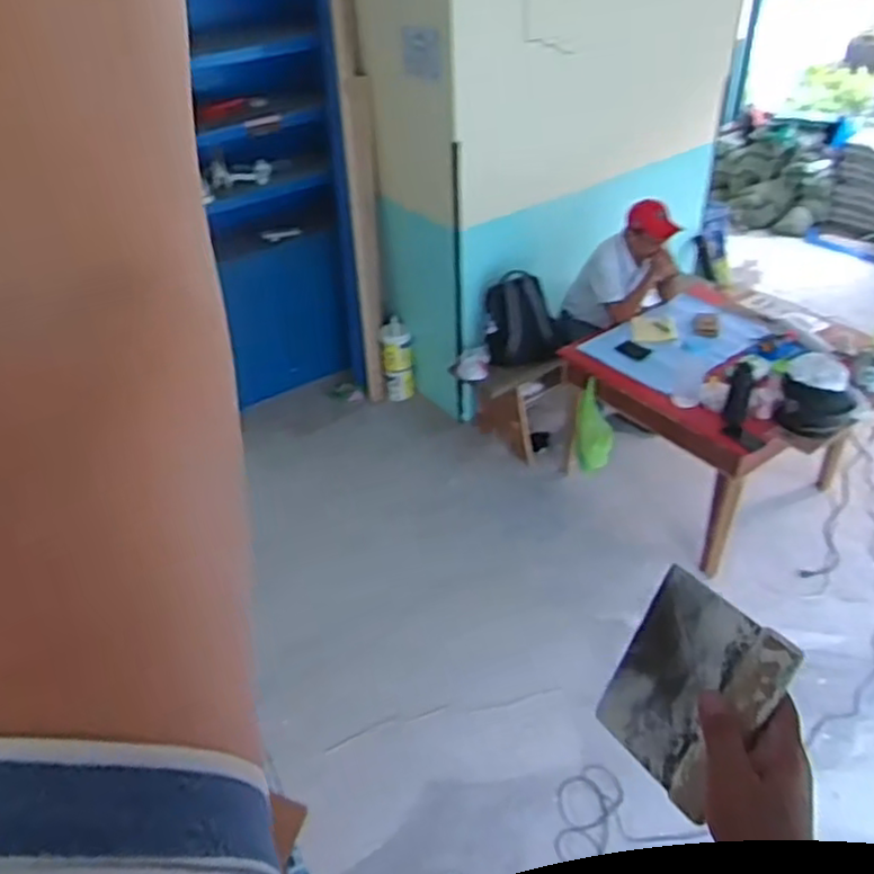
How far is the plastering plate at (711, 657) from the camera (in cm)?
56.8
